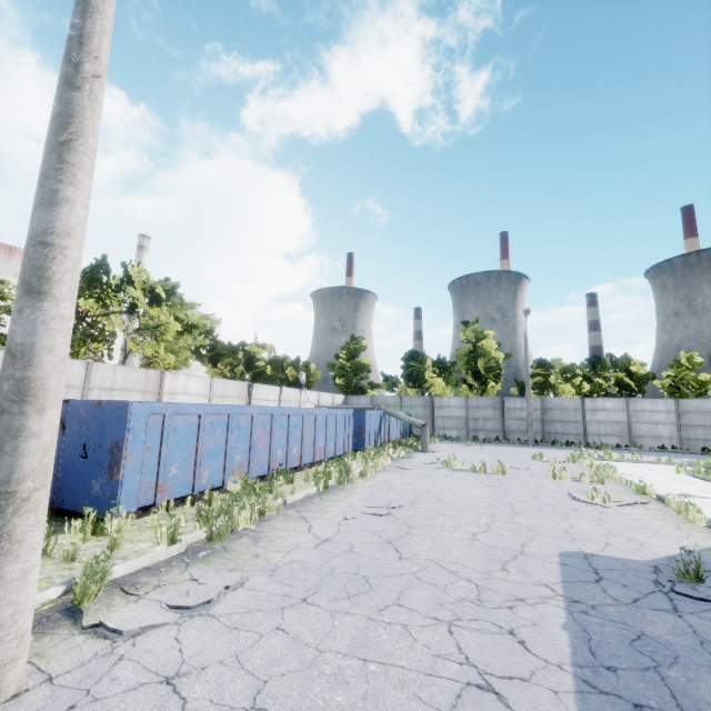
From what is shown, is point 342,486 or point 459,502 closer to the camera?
point 459,502

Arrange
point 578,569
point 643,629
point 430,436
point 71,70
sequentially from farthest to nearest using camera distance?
point 430,436 > point 578,569 > point 643,629 > point 71,70

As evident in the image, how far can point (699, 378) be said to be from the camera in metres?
29.5

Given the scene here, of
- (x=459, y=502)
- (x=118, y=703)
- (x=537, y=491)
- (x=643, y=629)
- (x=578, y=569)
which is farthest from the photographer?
(x=537, y=491)

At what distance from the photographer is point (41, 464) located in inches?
116

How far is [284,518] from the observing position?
290 inches

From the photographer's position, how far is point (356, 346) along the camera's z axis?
36781mm

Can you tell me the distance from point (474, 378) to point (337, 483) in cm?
2408

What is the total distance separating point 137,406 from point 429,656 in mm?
6370

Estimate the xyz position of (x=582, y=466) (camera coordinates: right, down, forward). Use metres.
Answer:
(10.49, 5.11, 16.42)

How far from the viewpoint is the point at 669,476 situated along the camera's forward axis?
14250mm

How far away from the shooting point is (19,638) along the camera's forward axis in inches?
109

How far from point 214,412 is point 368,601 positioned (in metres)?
6.07

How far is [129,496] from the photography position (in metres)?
6.71

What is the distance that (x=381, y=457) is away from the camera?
14.9m

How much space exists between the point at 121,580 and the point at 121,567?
0.52 ft

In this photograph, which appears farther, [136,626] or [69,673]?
[136,626]

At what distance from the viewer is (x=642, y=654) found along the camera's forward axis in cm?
341

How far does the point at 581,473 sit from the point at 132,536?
1409cm

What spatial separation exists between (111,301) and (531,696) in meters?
20.2

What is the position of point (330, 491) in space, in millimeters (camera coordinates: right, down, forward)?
(-697, 3792, 9906)

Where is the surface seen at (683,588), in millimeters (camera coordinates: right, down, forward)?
(4343, 3079, 4703)

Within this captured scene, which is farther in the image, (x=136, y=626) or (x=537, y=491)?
(x=537, y=491)
